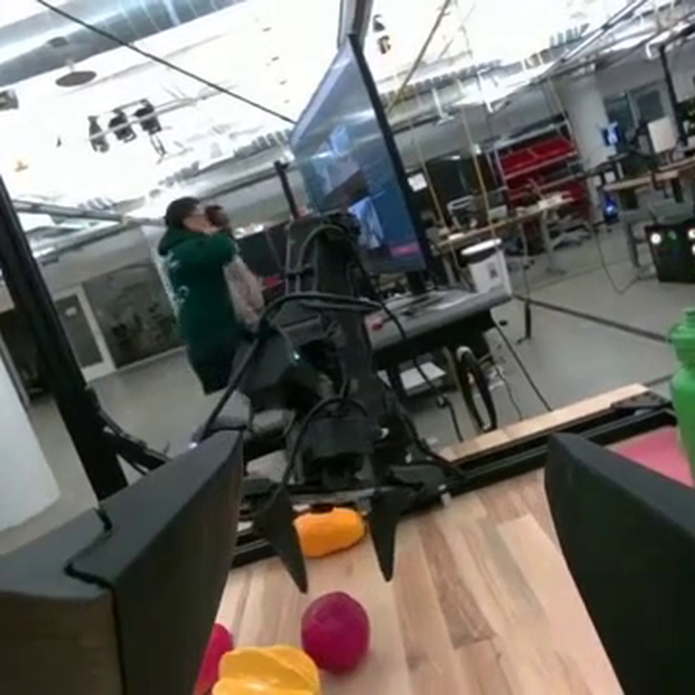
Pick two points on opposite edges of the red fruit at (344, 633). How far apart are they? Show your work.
Real size ≈ 6.2 cm
Edges: (302, 633), (369, 633)
Size in the image = 369 - 302 = 67 px
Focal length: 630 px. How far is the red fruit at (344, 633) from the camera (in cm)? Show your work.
Distance = focal length · real size / size in the image = 630 · 6.2 / 67 = 58.3 cm
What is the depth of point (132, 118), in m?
4.620
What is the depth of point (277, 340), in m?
0.566
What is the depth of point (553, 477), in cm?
10.4
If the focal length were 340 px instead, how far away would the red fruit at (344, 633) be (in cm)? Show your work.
Distance = focal length · real size / size in the image = 340 · 6.2 / 67 = 31.5 cm
